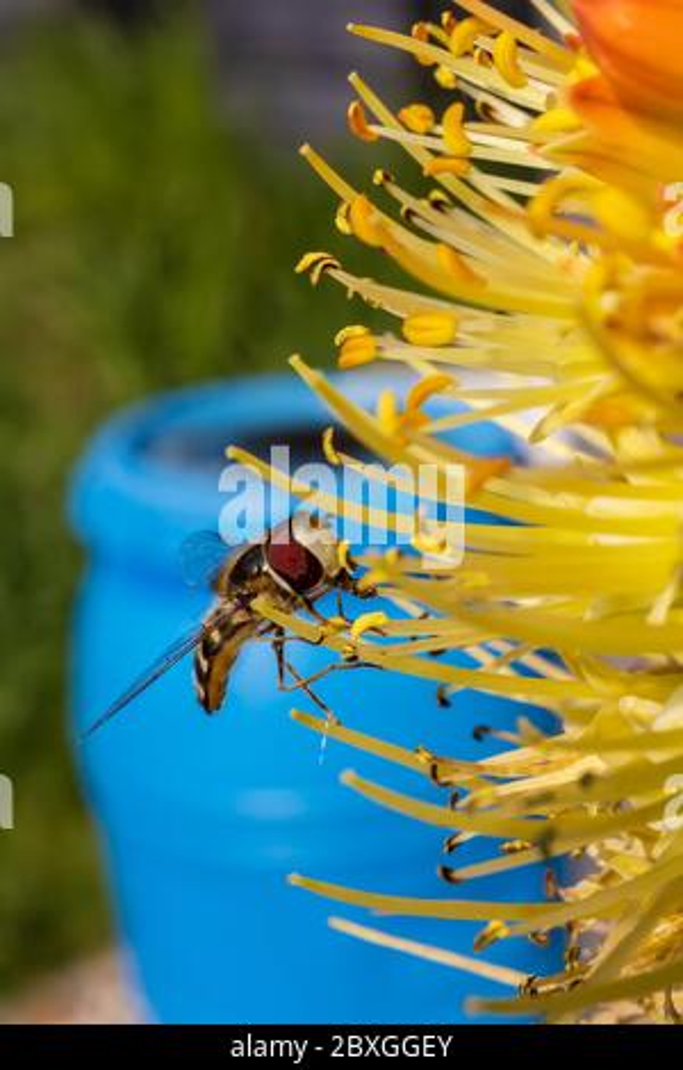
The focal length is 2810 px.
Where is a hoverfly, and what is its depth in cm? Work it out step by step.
Pixel: (235, 615)
Endpoints: (85, 736), (333, 536)
Size in the image = √((333 - 85)² + (736 - 536)²) = 319 px
Real size ≈ 1.1 cm
Depth = focal length · real size / size in the image = 2810 · 1.1 / 319 = 9.7 cm
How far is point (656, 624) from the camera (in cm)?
7.4
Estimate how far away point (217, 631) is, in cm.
9.8
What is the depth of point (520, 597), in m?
0.08
